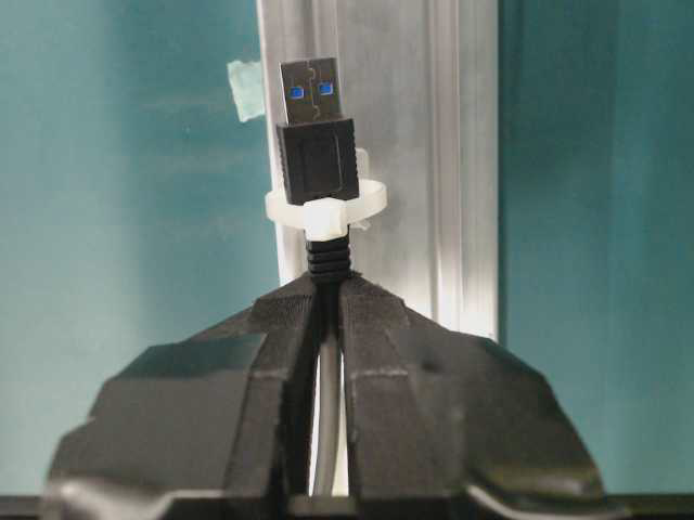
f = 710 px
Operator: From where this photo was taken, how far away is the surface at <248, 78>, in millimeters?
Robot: roughly 202 millimeters
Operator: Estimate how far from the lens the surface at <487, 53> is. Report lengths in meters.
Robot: roughly 0.178 meters
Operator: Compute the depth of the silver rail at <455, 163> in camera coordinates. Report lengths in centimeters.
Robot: roughly 18.4 centimeters
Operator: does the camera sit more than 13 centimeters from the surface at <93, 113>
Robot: yes
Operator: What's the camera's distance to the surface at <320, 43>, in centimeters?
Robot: roughly 17.5 centimeters
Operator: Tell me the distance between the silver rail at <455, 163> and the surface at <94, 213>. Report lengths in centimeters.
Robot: roughly 10.6 centimeters
